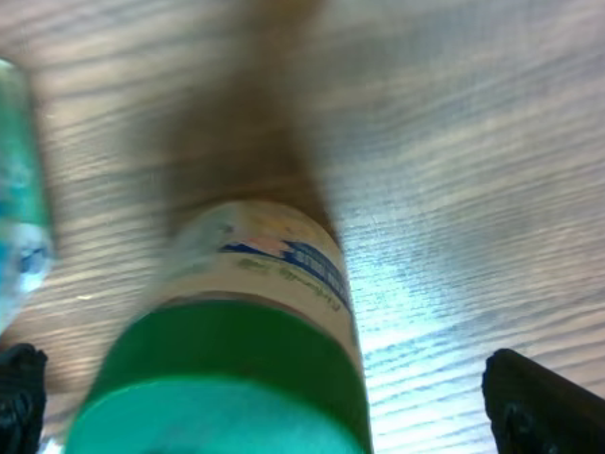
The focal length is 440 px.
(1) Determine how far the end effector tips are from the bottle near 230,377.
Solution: approx 0.9 inches
